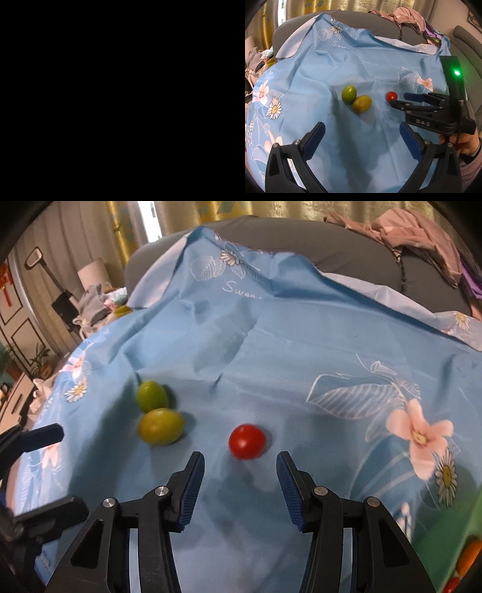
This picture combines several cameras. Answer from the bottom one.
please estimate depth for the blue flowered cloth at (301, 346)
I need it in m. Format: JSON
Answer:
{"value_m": 0.216}
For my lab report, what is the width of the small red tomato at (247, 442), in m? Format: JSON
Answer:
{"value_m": 0.030}
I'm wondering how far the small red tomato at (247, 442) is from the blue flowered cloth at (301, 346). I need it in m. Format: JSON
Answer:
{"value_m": 0.148}
